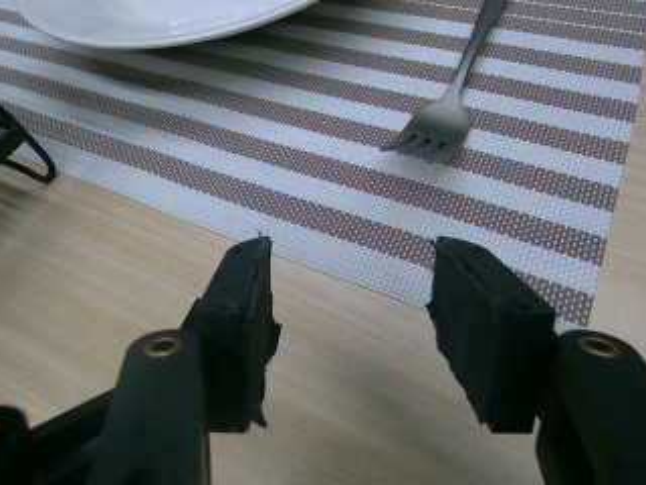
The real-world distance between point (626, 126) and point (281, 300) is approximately 15 cm.
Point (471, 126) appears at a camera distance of 18 cm.
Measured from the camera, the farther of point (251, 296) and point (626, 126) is point (626, 126).
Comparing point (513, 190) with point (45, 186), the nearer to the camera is point (513, 190).
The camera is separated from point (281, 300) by 15 cm.
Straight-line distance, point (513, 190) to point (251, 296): 12 cm.
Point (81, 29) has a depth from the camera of 19 cm.
